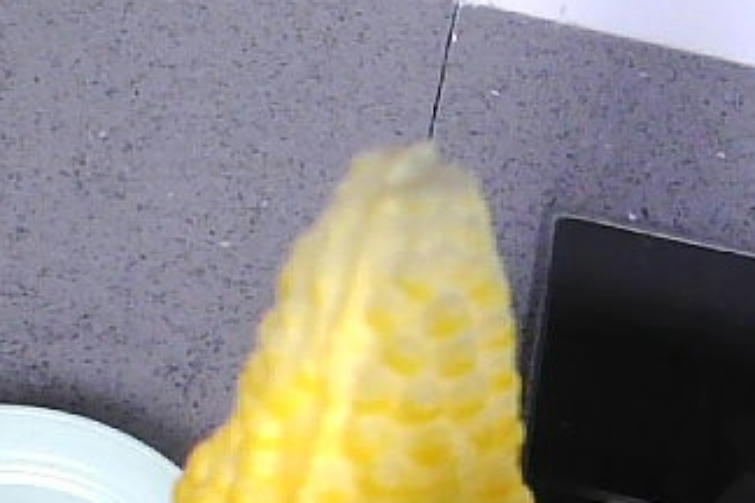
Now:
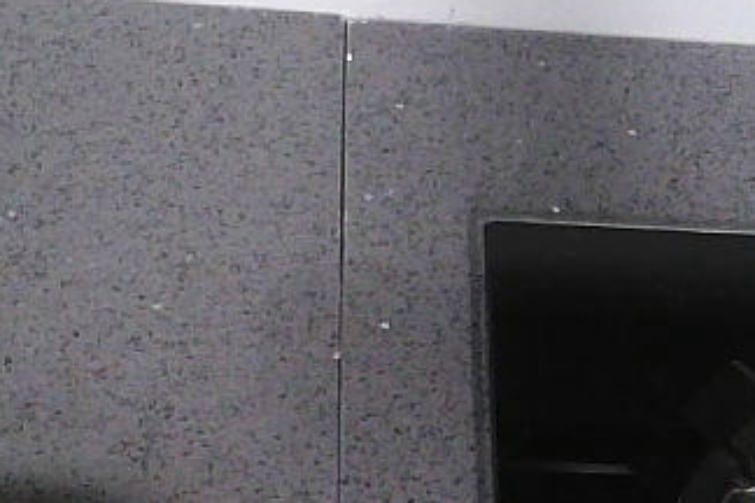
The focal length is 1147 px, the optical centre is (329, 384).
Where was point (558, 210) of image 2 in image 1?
[633, 218]
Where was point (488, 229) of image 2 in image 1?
[560, 224]
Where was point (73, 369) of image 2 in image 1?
[134, 289]
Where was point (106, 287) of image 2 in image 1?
[179, 217]
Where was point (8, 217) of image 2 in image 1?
[98, 136]
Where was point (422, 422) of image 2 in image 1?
hidden
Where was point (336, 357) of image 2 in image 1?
hidden
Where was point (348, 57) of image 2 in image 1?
[453, 37]
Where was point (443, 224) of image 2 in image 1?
[517, 212]
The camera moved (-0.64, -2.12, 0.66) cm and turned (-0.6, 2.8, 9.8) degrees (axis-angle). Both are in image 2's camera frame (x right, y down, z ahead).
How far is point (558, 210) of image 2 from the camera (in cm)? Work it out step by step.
In image 1: (633, 218)
Lens distortion: small
With the camera's turn undone = (633, 218) rotated by (0.6, -2.8, -9.8) degrees = (541, 164)
Disparity in y = 164 - 210 = -46 px
Pixels from centre = 164 - 384 = -220 px
Depth = (focal length * move down - pixels from centre * move ahead) / disparity = (1147 * (-2.12) - (-220) * 0.66) / (-46) = (-2431.64 - (-145.2)) / (-46) = -2286.44 / (-46) = 49.7 cm
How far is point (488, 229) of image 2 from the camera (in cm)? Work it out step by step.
In image 1: (560, 224)
Lens distortion: small
With the camera's turn undone = (560, 224) rotated by (0.6, -2.8, -9.8) degrees = (471, 181)
Disparity in y = 181 - 229 = -48 px
Pixels from centre = 181 - 384 = -203 px
Depth = (focal length * move down - pixels from centre * move ahead) / disparity = (1147 * (-2.12) - (-203) * 0.66) / (-48) = (-2431.64 - (-133.98)) / (-48) = -2297.66 / (-48) = 47.9 cm
